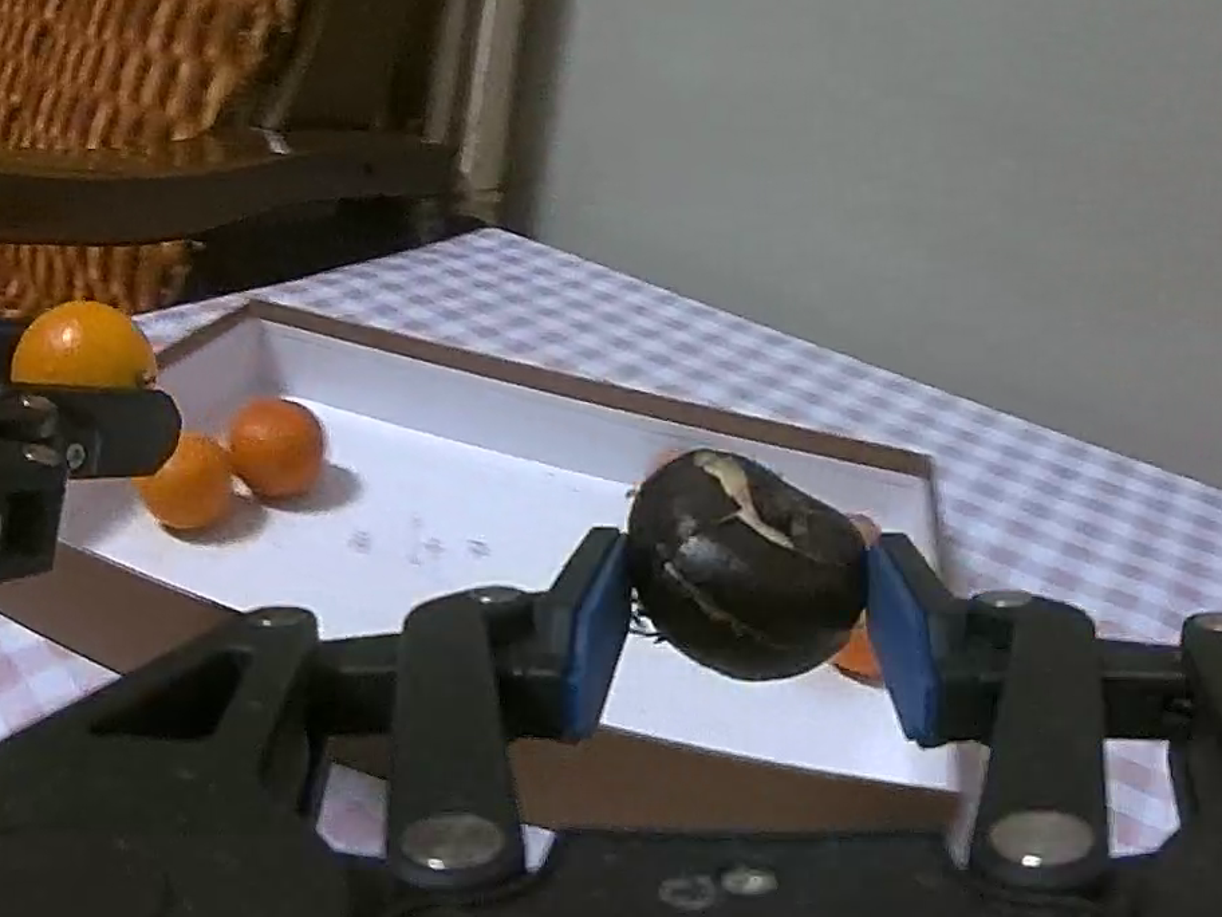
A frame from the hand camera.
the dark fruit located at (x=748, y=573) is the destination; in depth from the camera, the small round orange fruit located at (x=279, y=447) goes closer
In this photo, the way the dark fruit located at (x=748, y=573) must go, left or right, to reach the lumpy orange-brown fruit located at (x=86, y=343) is left.
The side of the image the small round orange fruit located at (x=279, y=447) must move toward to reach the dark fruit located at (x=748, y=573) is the right.
